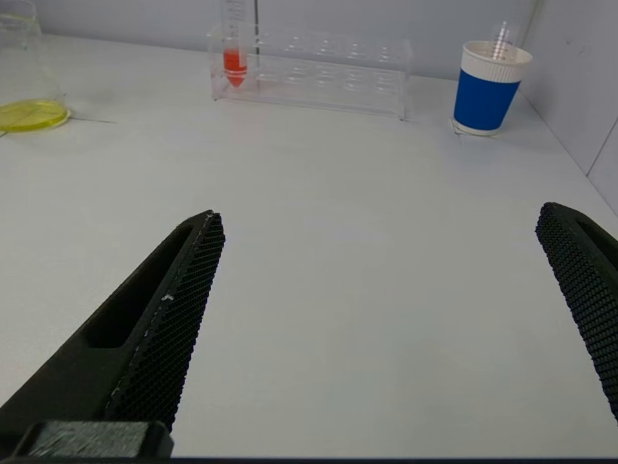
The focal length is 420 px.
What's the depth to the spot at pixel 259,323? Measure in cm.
Its depth is about 26.1 centimetres.

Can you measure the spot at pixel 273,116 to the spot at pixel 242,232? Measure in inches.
~8.4 inches

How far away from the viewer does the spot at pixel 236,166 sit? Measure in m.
0.404 metres.

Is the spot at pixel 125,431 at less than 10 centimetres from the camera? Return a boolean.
True

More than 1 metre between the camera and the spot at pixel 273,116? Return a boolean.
False

